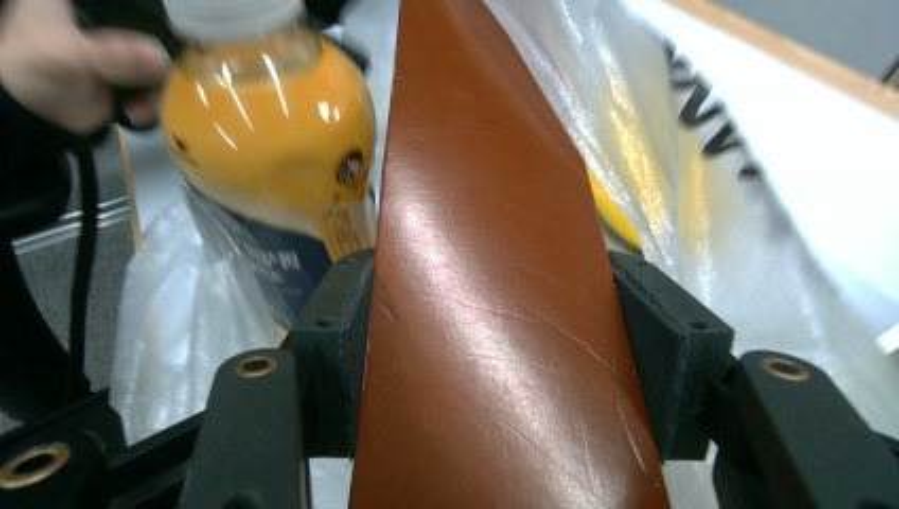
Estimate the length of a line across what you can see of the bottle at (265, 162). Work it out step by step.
Real size ≈ 5.0 cm
Edges: (177, 162), (367, 162)
Size in pixels = 367 - 177 = 190 px
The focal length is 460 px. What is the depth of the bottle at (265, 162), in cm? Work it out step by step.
Distance = focal length × real size / size in pixels = 460 × 5.0 / 190 = 12.1 cm
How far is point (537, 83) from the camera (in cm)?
15.5
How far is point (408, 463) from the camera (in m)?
0.071
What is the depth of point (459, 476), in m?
0.070
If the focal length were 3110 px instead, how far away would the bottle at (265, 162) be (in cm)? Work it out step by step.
Distance = focal length × real size / size in pixels = 3110 × 5.0 / 190 = 81.8 cm
